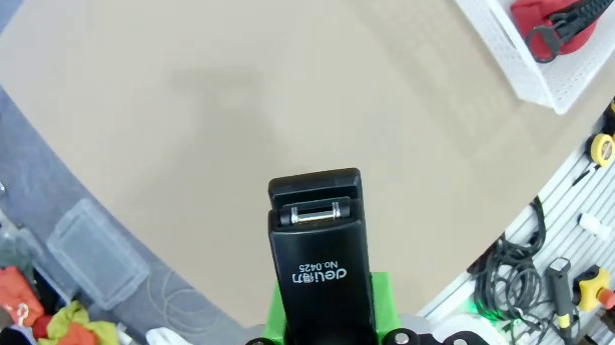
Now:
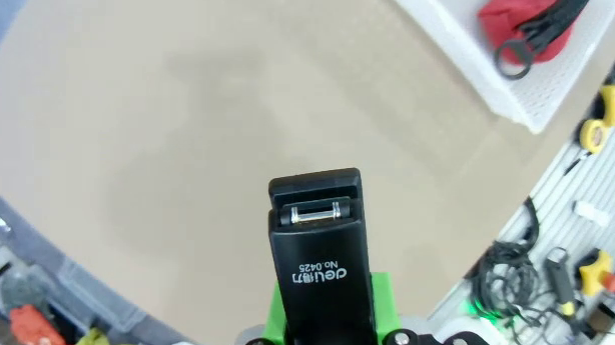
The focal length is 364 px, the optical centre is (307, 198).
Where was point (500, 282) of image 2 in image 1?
[503, 284]
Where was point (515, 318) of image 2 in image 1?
[515, 322]
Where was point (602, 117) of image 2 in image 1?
[612, 133]
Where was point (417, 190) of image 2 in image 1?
[442, 160]
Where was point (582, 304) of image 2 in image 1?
[578, 320]
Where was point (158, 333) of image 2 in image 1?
[140, 315]
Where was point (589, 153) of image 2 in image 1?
[598, 166]
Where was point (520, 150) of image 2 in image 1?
[539, 140]
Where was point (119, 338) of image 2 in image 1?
[100, 314]
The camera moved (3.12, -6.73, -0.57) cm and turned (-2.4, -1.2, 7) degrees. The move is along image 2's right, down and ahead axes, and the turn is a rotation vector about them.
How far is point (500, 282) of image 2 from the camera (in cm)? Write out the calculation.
Same point in image 1: (503, 284)
Lens distortion: too large to triangulate
Estimated depth ≈ 59.4 cm
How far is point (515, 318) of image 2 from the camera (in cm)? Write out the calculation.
Same point in image 1: (515, 322)
Lens distortion: too large to triangulate
Estimated depth ≈ 58.0 cm
